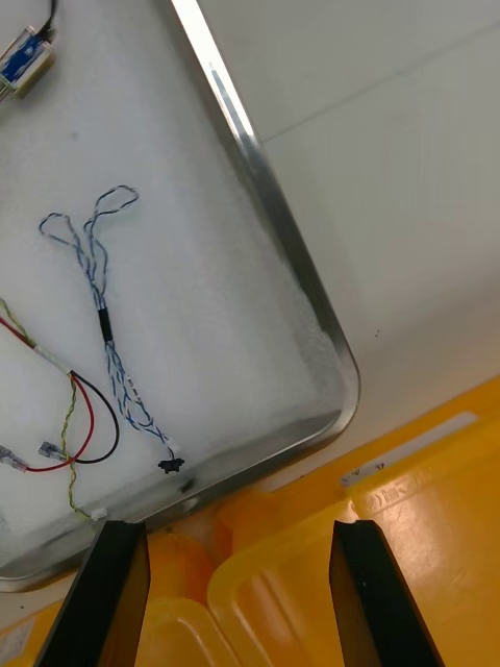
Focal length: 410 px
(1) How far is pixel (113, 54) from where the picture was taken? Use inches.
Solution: 8.8 inches.
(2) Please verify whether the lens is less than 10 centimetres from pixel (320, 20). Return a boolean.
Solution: False
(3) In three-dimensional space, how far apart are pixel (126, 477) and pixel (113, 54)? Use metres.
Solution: 0.247 metres.
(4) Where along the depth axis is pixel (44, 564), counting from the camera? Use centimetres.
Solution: 24.1 centimetres.
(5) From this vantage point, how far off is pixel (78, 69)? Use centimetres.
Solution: 22.4 centimetres.
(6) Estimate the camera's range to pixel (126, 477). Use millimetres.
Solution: 258 millimetres.
